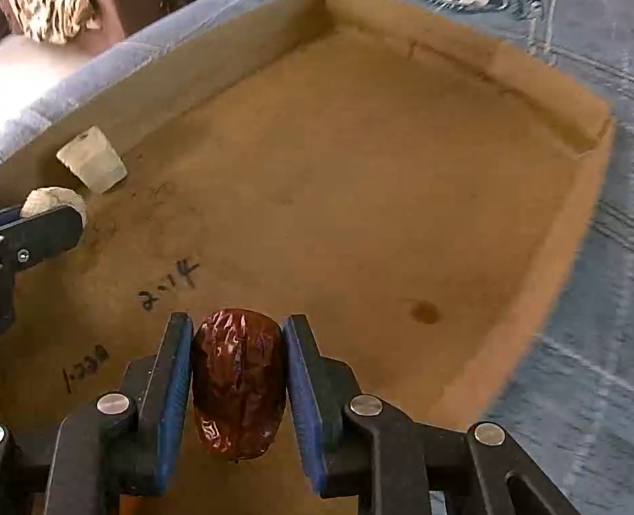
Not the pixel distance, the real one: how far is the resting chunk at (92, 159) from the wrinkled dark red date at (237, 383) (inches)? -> ~5.2 in
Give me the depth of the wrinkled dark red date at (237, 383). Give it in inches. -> ~4.0 in
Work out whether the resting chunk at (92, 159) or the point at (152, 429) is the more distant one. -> the resting chunk at (92, 159)
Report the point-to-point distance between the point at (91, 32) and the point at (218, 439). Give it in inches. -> ~72.7 in
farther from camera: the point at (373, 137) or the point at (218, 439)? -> the point at (373, 137)
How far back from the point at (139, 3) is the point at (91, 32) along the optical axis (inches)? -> ~8.3 in
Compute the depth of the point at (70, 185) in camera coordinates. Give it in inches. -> ~7.2 in
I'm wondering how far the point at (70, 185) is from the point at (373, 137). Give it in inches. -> ~6.2 in
